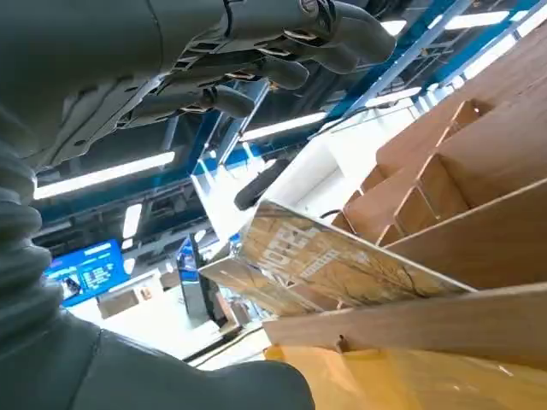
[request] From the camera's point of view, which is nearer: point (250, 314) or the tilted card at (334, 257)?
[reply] The tilted card at (334, 257)
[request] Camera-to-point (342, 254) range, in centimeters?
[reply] 9.5 centimeters
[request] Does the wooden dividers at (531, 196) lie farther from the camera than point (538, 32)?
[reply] No
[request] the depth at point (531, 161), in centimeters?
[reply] 15.1 centimeters
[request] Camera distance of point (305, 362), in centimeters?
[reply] 19.0 centimeters
